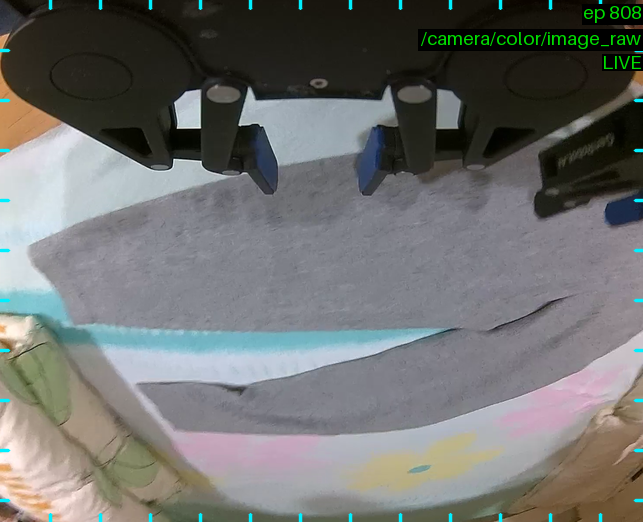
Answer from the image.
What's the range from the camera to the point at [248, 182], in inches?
11.9 in

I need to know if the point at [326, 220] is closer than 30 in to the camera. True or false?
true

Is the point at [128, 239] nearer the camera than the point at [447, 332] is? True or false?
true

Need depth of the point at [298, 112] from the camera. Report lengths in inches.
10.6 in

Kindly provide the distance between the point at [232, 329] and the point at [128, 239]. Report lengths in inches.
6.8 in

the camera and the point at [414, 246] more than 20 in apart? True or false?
false

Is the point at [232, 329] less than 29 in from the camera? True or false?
true

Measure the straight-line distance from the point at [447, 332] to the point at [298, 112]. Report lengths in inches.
12.7 in

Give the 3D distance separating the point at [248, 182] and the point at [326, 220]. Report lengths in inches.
3.4 in

